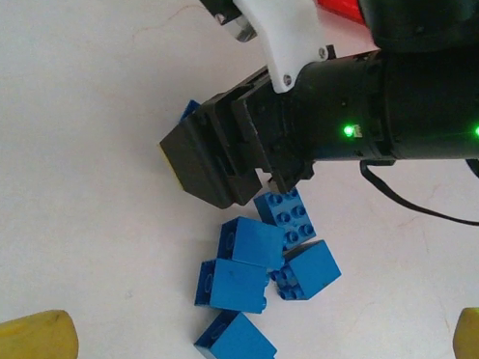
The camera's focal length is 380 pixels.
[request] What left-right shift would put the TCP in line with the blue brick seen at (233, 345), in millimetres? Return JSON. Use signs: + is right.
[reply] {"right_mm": -19}
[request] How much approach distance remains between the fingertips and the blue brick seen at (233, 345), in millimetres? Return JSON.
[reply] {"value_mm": 107}
